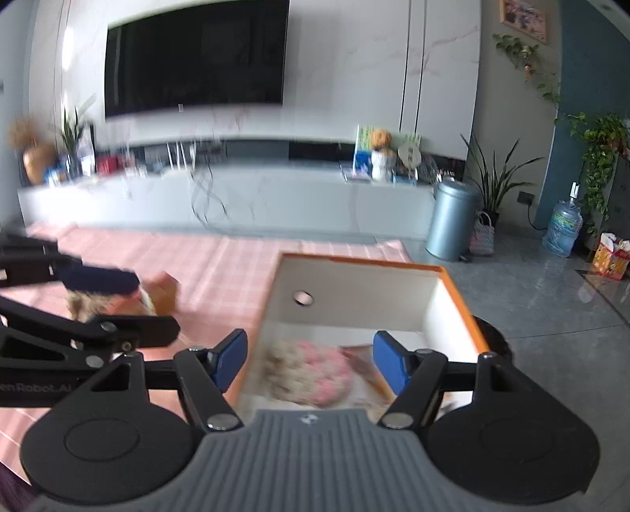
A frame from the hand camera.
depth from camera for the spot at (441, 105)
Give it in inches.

60.1

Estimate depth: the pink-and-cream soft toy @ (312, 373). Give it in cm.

30.2

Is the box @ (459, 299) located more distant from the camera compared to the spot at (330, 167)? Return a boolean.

False

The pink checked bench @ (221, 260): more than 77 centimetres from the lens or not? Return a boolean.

False

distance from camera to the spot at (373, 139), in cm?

158.5

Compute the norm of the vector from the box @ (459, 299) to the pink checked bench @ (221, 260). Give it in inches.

17.0

